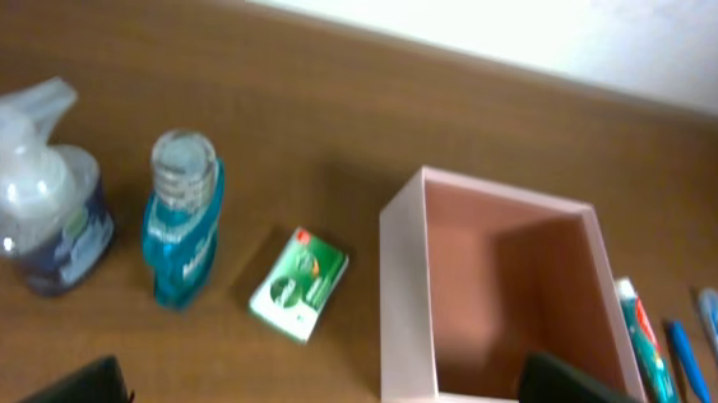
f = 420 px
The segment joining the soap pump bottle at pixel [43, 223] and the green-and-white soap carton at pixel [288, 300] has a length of eighteen centimetres.
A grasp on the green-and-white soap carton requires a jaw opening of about five centimetres.
